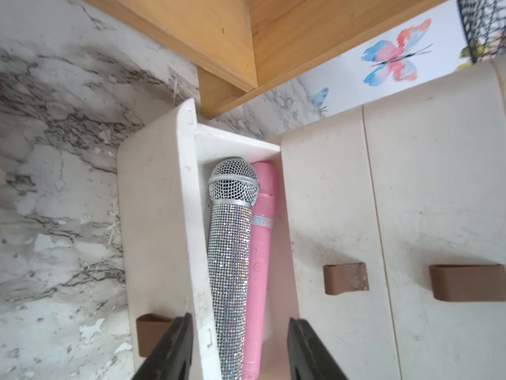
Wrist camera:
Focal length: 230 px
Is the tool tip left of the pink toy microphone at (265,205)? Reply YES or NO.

YES

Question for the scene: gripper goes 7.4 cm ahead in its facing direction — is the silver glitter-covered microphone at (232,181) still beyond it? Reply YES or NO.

YES

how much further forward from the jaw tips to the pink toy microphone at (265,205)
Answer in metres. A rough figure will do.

0.15

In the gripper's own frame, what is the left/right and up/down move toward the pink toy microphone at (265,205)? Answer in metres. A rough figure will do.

0.03 to the right and 0.03 down

